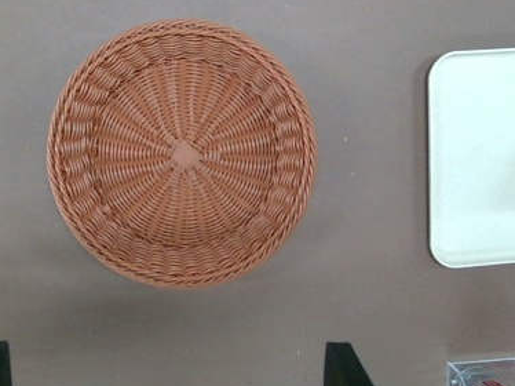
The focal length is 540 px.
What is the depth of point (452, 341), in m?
0.68
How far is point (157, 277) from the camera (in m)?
0.59
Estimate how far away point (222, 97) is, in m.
0.62
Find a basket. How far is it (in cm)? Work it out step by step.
Pixel: (182, 131)
Edges: (47, 154), (314, 154)
Size in the image = 314 - 47 = 267 px
Physical size ≈ 28.9 cm
Depth = focal length × physical size / size in the image = 540 × 28.9 / 267 = 58.4 cm
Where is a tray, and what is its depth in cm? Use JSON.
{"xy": [493, 99], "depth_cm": 64.7}
